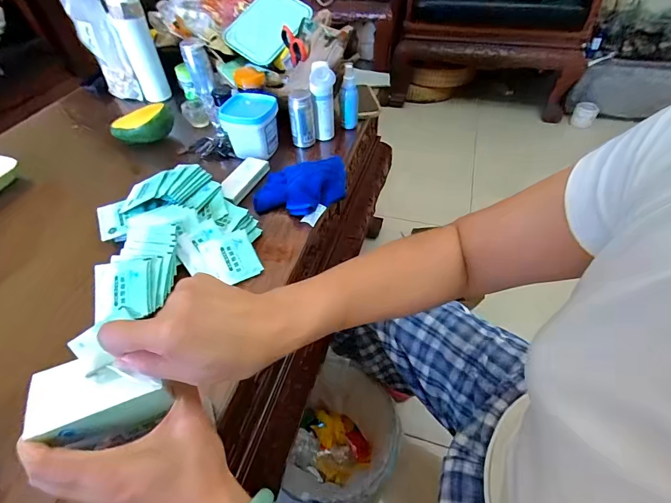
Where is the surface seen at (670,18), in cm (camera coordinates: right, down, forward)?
(183.5, -127.5, 196.9)

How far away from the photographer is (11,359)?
80.0 centimetres

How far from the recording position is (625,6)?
1922mm

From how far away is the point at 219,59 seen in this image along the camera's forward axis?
78.4 cm

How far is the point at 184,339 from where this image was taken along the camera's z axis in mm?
237

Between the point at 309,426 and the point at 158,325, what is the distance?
0.764 meters

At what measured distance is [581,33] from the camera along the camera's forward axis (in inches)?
73.18

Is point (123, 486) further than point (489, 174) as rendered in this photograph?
No

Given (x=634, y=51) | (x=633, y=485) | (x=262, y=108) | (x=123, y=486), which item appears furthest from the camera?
(x=634, y=51)

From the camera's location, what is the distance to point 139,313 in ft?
1.588

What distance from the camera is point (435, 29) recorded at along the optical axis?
6.327 feet

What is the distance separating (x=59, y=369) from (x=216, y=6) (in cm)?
86.6

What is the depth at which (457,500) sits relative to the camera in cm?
41.0

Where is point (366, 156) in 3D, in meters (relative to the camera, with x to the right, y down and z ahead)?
(0.087, -0.261, 0.989)

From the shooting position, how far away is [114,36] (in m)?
0.807

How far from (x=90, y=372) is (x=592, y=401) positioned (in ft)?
1.124

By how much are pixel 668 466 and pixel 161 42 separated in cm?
123.2

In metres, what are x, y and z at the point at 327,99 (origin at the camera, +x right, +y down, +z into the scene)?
(-0.015, -0.300, 0.713)

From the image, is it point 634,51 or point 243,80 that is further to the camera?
point 634,51

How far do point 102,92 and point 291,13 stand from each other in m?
0.559

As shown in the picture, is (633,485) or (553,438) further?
(553,438)

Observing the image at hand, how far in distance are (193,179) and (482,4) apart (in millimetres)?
1850

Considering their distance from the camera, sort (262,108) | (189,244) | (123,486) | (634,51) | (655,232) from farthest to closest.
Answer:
1. (634,51)
2. (262,108)
3. (189,244)
4. (123,486)
5. (655,232)
